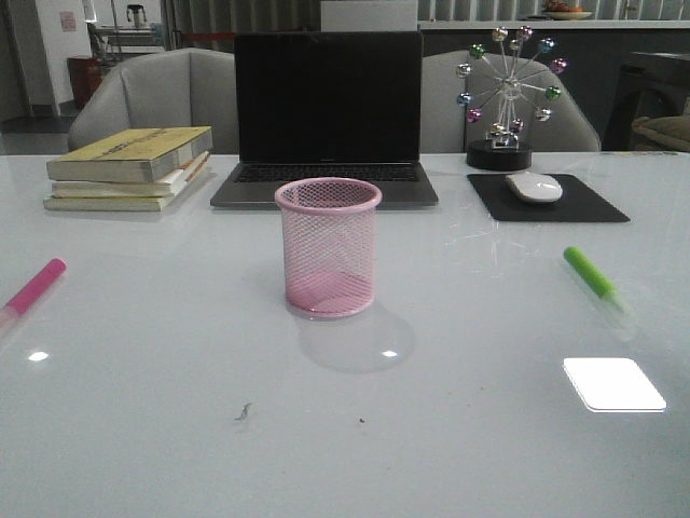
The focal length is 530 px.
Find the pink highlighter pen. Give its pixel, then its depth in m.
(55, 268), 0.513 m
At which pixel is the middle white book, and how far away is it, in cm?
(164, 187), 69.7 cm
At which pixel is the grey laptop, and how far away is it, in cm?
(334, 103), 86.4 cm
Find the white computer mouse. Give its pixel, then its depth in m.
(527, 186), 0.706 m
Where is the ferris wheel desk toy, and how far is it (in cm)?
(498, 148), 87.7 cm
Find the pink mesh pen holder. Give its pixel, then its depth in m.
(329, 220), 0.413 m
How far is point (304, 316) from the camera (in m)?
0.451
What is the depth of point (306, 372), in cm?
38.8
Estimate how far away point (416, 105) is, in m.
0.863
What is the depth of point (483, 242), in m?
0.600
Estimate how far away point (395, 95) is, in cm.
86.0
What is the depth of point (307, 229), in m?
0.420
